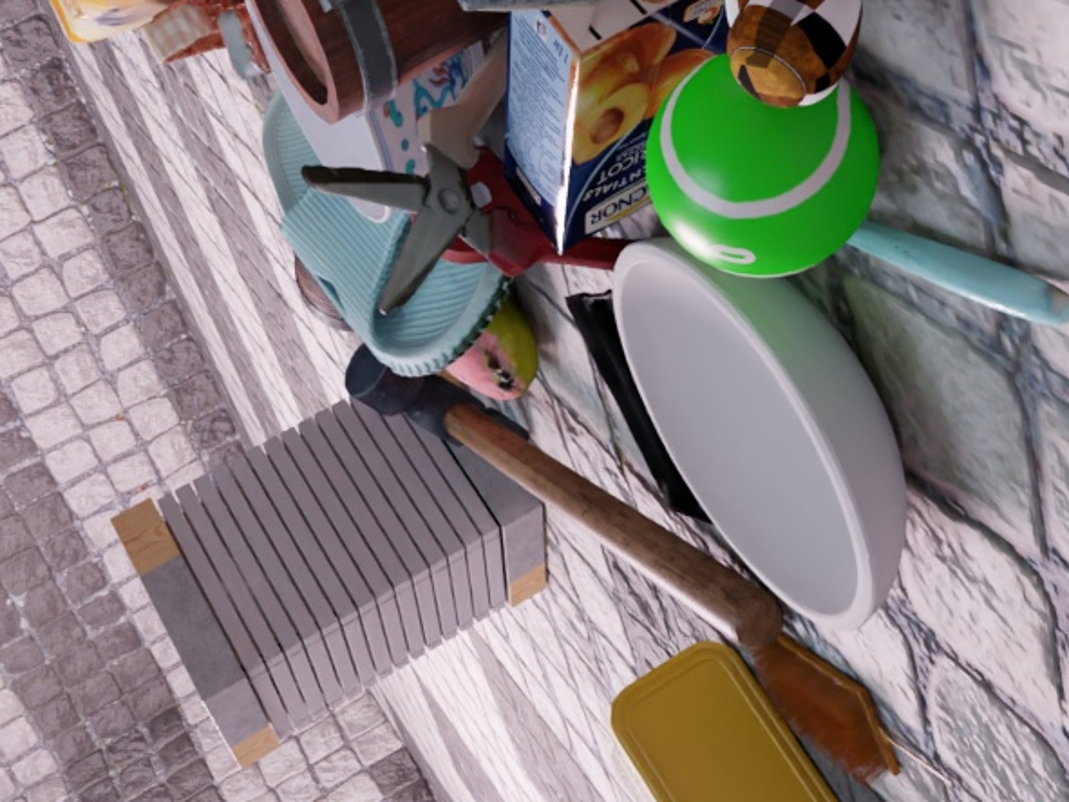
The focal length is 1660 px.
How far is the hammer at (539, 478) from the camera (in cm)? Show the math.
Opposite edges: (351, 359), (782, 630)
Actual size across the line of sight ≈ 26.6 cm
Size in pixels = sqrt((782 - 351)^2 + (630 - 359)^2) = 509 px
Distance = focal length * actual size / size in pixels = 1660 * 26.6 / 509 = 86.8 cm
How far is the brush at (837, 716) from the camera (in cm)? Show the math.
Opposite edges: (752, 654), (945, 780)
Actual size across the line of sight ≈ 9.9 cm
Size in pixels = sqrt((945 - 752)^2 + (780 - 654)^2) = 230 px
Distance = focal length * actual size / size in pixels = 1660 * 9.9 / 230 = 71.5 cm
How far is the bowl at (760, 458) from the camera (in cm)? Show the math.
Opposite edges: (641, 242), (864, 621)
Actual size across the line of sight ≈ 15.3 cm
Size in pixels = sqrt((864 - 641)^2 + (621 - 242)^2) = 440 px
Distance = focal length * actual size / size in pixels = 1660 * 15.3 / 440 = 57.7 cm
